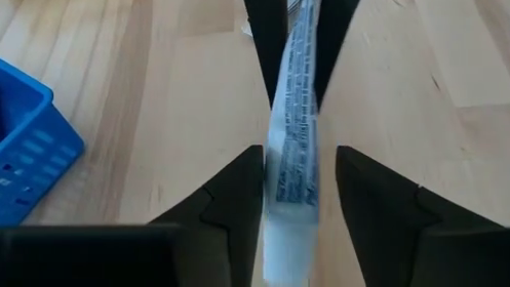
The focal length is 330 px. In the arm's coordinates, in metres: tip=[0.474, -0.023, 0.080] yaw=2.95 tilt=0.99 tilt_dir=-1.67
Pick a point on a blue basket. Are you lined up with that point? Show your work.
Blue basket: pixel (7, 175)
Where the gripper would land if lowered straight down: (302, 163)
Error right in the picture: about -0.152 m
Error up in the picture: about 0.021 m, ignoring height (the point only appears below the landing spot because of the viewpoint)
Picture right, in the arm's axes = (cos(yaw), sin(yaw)) = (cos(2.95), sin(2.95)) = (-0.982, 0.190)
Picture up, in the arm's axes = (-sin(yaw), cos(yaw)) = (-0.190, -0.982)
Move = error right * picture right + error up * picture up = -0.152 * (-0.982, 0.190) + 0.021 * (-0.190, -0.982) = (0.145, -0.050) m
New position = tip + move = (0.474, -0.023) + (0.145, -0.050) = (0.619, -0.073) m
Length of the move = sqrt(0.145^2 + (-0.050)^2) = 0.153 m
Lined up (within 0.02 m)? 0.153 >= 0.02, so no
